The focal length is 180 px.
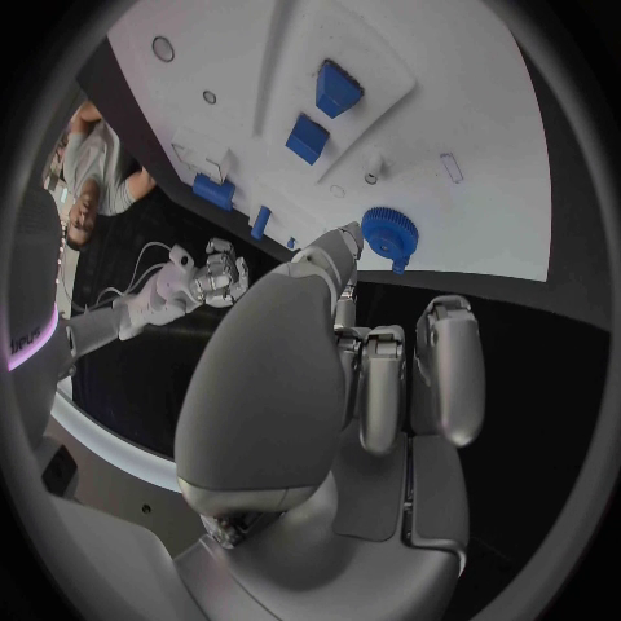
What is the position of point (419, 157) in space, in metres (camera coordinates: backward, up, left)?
(-0.079, 0.077, -0.067)

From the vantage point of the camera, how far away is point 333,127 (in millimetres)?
84

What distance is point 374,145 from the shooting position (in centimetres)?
9.0

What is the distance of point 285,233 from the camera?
11.07 inches

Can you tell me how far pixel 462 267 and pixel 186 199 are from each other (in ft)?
2.004

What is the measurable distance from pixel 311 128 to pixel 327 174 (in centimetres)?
5.3

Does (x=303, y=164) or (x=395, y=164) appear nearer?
(x=395, y=164)

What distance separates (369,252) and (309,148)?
169 millimetres

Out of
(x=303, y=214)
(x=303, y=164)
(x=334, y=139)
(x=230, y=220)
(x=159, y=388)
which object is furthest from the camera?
(x=159, y=388)

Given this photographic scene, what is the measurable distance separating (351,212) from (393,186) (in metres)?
0.064

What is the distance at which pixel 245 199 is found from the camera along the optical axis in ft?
0.831

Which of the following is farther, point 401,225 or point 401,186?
point 401,225

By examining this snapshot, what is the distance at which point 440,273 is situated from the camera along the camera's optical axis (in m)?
0.186

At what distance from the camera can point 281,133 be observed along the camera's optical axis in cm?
10.3

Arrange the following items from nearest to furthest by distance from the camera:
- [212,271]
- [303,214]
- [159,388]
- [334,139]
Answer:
[334,139] < [303,214] < [212,271] < [159,388]

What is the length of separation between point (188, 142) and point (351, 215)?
0.194 m

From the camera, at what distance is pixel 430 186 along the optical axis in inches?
3.67

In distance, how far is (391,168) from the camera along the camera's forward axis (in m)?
0.100

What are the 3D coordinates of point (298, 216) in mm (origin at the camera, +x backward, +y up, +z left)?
(-217, 101, 19)

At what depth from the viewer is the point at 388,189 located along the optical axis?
118mm

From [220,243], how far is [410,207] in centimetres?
33.8

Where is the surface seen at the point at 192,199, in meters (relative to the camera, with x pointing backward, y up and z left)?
(-0.373, 0.246, 0.327)
